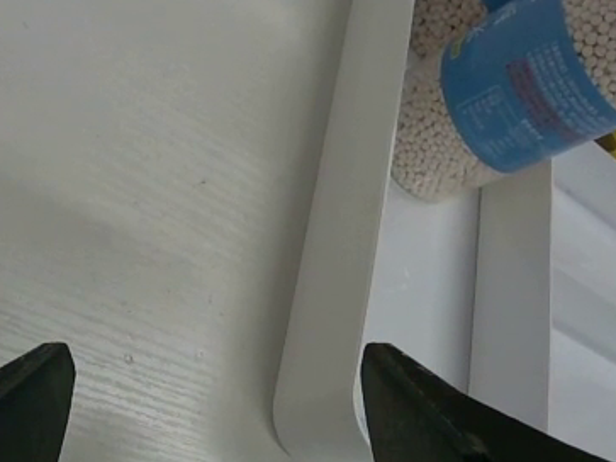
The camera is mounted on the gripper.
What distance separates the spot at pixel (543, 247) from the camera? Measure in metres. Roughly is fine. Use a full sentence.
Seen from the camera, the spot at pixel (543, 247) lies at a depth of 0.28 m.
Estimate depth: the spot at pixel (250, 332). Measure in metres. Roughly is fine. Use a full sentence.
The spot at pixel (250, 332) appears at a camera distance of 0.22 m.
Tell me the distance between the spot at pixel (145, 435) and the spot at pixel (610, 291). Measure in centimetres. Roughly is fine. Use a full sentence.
The vector from the spot at pixel (145, 435) to the spot at pixel (610, 291) has a length of 28 cm.
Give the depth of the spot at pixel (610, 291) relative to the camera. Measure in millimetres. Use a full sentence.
The spot at pixel (610, 291) has a depth from the camera of 373 mm.
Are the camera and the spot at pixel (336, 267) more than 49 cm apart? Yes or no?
No.
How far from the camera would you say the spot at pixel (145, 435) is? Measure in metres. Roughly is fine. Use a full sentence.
The spot at pixel (145, 435) appears at a camera distance of 0.19 m.
